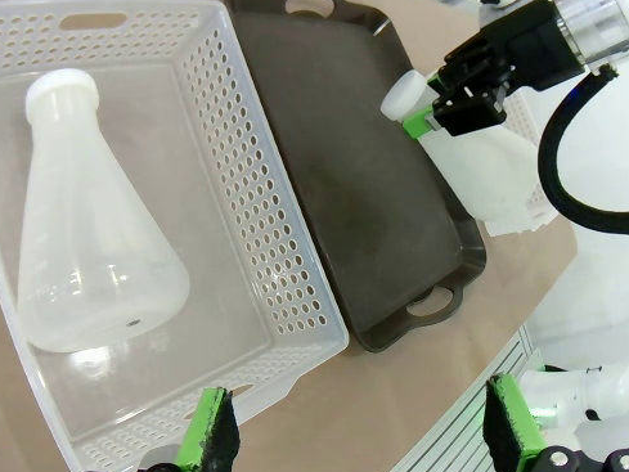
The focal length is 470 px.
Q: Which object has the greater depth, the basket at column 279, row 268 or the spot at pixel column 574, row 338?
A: The spot at pixel column 574, row 338
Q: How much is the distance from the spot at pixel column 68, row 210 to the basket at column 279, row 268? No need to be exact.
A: 171 millimetres
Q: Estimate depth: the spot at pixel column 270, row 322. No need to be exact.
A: 377 millimetres
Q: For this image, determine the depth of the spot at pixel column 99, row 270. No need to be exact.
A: 231 millimetres
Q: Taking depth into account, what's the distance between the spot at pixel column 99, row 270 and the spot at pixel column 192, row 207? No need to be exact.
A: 140 millimetres
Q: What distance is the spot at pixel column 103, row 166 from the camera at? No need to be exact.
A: 259 millimetres
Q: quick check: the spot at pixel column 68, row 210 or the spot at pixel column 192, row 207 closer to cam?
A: The spot at pixel column 68, row 210
